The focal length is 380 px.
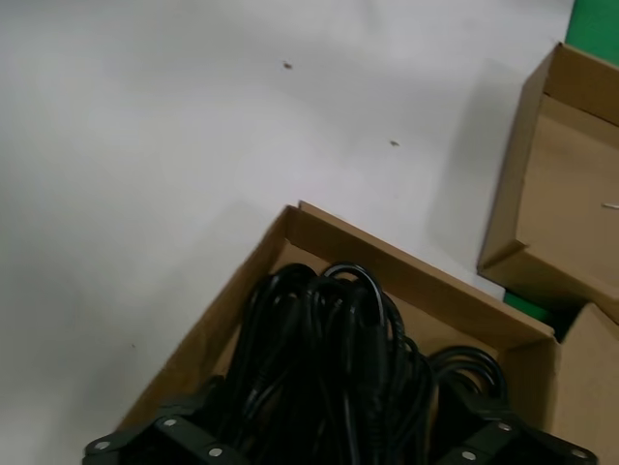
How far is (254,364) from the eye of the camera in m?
0.211

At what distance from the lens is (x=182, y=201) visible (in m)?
0.287

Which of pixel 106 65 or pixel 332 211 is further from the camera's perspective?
pixel 106 65

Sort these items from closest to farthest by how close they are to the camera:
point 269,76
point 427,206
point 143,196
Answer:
point 143,196 < point 427,206 < point 269,76

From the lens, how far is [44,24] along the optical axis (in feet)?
1.118

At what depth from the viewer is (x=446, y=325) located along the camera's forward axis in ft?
0.886

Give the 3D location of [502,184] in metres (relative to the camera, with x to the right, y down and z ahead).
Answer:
(0.166, -0.044, 0.327)

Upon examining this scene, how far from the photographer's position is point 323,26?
39.5 centimetres

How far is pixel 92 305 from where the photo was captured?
24.6cm

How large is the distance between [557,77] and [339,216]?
0.279 meters

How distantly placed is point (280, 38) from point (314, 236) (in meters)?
0.234

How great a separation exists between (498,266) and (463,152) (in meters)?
0.124

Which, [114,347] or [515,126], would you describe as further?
[515,126]

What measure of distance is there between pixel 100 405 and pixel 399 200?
0.256 m

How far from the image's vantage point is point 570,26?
459 millimetres

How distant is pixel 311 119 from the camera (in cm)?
33.9

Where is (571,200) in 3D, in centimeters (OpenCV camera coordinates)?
(23.8, -3.2, 34.4)

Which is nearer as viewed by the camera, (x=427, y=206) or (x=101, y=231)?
(x=101, y=231)

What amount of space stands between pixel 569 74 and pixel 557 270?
0.241 m

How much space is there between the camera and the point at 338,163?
323mm

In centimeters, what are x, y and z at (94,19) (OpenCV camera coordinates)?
(-20.4, -20.2, 35.2)

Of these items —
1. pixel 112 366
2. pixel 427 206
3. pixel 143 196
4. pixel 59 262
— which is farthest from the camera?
pixel 427 206

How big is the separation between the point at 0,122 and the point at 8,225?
9.4 cm
